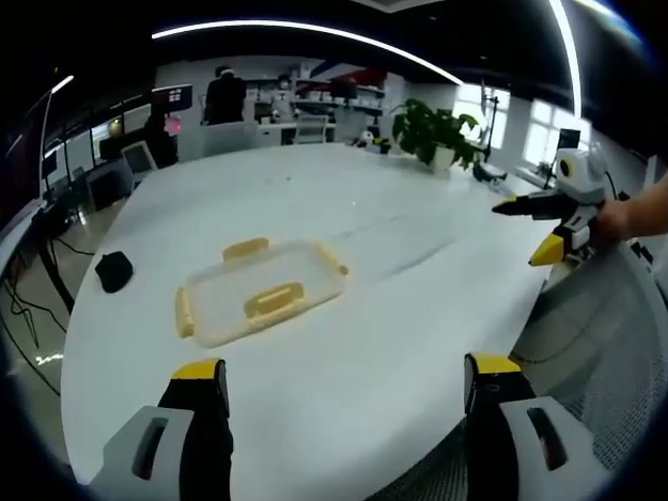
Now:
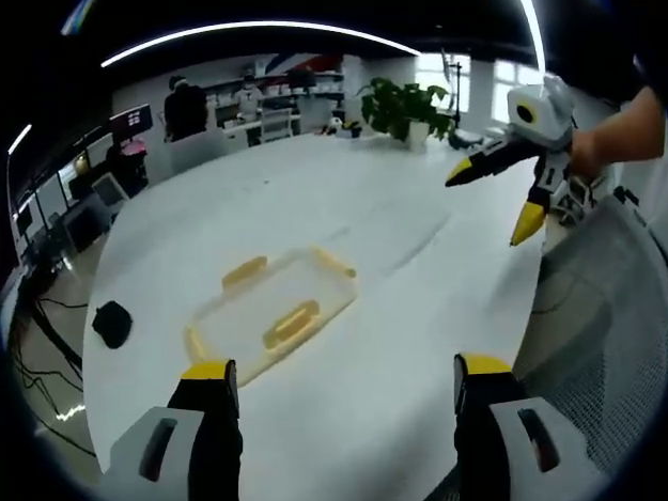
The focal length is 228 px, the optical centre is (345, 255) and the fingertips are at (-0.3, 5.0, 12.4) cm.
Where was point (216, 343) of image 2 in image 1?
[203, 306]
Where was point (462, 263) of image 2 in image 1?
[457, 283]
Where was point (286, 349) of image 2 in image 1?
[266, 323]
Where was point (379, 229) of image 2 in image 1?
[384, 238]
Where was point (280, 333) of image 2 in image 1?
[261, 306]
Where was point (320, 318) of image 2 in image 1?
[303, 302]
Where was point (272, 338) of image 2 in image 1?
[252, 308]
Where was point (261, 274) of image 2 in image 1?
[260, 254]
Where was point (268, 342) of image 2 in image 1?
[249, 312]
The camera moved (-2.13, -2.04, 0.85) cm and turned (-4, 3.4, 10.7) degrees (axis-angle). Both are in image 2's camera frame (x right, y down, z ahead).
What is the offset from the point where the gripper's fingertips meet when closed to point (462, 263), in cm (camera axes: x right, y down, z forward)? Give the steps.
In image 1: (457, 283)
Lens distortion: small
Without the rotation = (457, 283) rotated by (4, -3.4, -10.7) degrees = (442, 247)
Shift in x = 442 - 462 = -20 px
Pixels from centre = 442 - 345 = 97 px
Depth = (focal length · move right - pixels from centre · move ahead) / shift = (228 · (-2.13) - 97 · 0.85) / (-20) = (-485.64 - 82.45) / (-20) = -568.09 / (-20) = 28.4 cm
Right of the camera ≈ 16.0 cm
Down from the camera ≈ 1.1 cm
Offset = (right, down, depth) - fingertips = (16.0, 1.1, 28.4) - (-0.3, 5.0, 12.4) = (16.3, -3.9, 16.0) cm
Would closing now pinch that exact spot? no
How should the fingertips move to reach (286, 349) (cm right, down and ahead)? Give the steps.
In image 1: (266, 323)
Lens distortion: too large to triangulate
Depth by eye ≈ 18.6 cm
Right of the camera ≈ -5.3 cm
Down from the camera ≈ 8.5 cm
Offset = (right, down, depth) - fingertips = (-5.3, 8.5, 18.6) - (-0.3, 5.0, 12.4) = (-5.0, 3.5, 6.2) cm
Would closing now pinch that exact spot? no
